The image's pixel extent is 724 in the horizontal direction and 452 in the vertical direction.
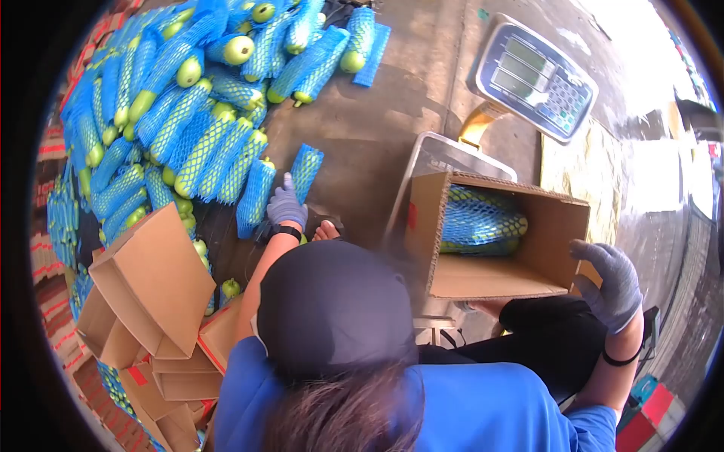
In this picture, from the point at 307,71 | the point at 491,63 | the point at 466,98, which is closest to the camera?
the point at 491,63

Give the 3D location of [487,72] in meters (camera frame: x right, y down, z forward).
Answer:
(0.166, -0.252, 0.275)

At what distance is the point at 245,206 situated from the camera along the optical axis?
20.97 inches

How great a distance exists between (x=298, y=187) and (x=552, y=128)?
0.588m

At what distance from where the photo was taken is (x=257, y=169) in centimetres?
51.8

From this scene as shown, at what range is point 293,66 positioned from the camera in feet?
1.475

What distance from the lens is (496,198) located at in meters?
0.482

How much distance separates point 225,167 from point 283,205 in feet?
0.691

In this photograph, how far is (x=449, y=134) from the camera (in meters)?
0.603

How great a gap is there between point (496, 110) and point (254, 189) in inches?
24.46

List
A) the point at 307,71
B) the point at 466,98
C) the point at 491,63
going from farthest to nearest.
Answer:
the point at 466,98 → the point at 307,71 → the point at 491,63

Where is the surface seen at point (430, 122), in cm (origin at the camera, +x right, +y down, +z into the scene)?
(13.3, -30.2, 58.7)

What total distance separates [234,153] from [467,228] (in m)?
0.582

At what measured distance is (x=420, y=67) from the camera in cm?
55.5

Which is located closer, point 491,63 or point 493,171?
point 491,63

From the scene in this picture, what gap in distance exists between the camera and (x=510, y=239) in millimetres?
463

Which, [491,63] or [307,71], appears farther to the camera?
[307,71]

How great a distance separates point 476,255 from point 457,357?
8.99 inches

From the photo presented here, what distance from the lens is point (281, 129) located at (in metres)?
0.568

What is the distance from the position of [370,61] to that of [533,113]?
47.5 cm

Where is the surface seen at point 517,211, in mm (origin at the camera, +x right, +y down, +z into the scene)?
(317, -46, 477)

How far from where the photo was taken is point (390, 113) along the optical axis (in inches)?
22.89

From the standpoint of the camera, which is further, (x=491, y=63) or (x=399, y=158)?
(x=399, y=158)
